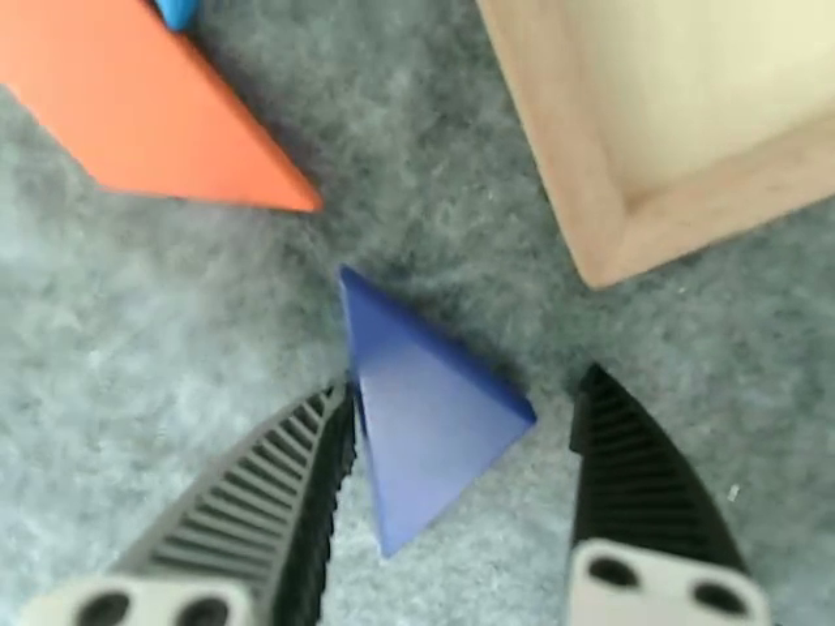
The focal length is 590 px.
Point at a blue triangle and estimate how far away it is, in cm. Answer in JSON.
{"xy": [429, 424], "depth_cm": 11.8}
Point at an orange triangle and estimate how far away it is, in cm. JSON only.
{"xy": [157, 112], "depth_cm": 9.5}
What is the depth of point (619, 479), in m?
0.09
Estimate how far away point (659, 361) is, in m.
0.12
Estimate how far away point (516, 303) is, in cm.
11.5
